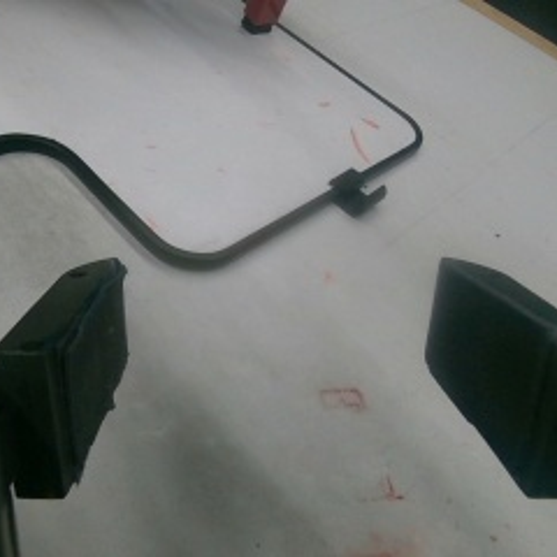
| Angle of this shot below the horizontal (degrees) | 48 |
